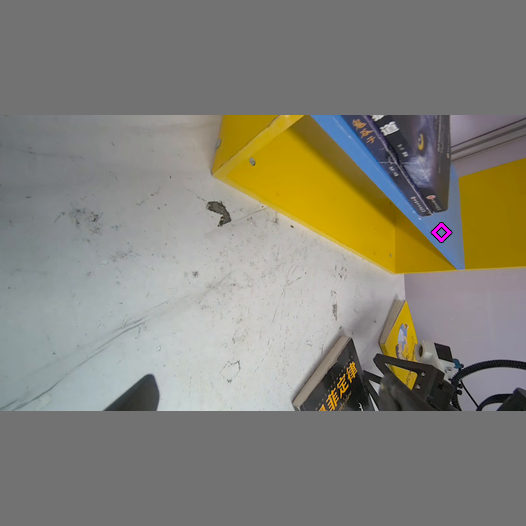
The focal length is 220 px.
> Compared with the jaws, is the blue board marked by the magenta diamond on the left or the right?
Right.
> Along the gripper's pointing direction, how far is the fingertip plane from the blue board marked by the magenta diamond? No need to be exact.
27 centimetres in the pointing direction.
